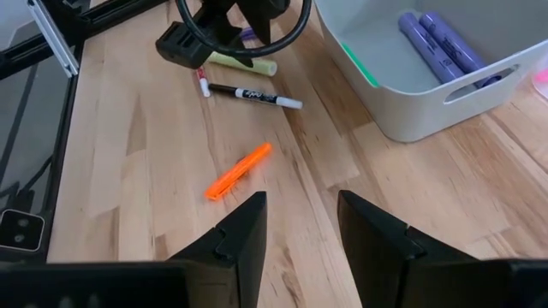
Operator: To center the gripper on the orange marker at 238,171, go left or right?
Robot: Left
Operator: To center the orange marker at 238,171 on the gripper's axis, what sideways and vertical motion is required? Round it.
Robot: Left: 5 centimeters and down: 6 centimeters
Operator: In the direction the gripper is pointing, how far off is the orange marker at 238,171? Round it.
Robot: 17 centimeters
